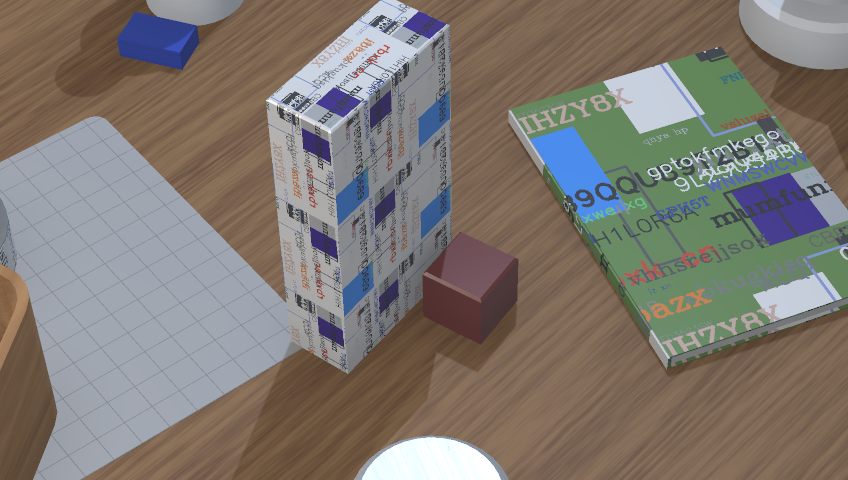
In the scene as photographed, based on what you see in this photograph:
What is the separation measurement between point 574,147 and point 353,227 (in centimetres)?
20.2

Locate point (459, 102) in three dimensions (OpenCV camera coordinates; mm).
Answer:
(20, -78, 1117)

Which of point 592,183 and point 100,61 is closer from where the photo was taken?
point 592,183

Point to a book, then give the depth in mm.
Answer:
(693,203), 1047 mm

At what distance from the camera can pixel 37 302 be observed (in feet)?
3.35

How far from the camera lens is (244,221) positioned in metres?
1.06

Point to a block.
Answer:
(158, 40)

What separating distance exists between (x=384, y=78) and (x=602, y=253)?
0.20 m

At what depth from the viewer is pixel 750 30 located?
1141 mm

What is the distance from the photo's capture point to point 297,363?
990mm

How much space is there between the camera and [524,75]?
1.13 m

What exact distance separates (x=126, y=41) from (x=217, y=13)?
59mm

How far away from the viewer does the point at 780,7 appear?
1.11 m

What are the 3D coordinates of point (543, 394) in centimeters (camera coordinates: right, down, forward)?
(5.9, 7.6, 97.4)

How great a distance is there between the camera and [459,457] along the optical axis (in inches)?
31.39

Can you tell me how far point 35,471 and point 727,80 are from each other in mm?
442

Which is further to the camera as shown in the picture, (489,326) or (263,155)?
(263,155)

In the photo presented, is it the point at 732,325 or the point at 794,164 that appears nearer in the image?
the point at 732,325

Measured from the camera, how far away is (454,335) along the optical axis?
3.282ft
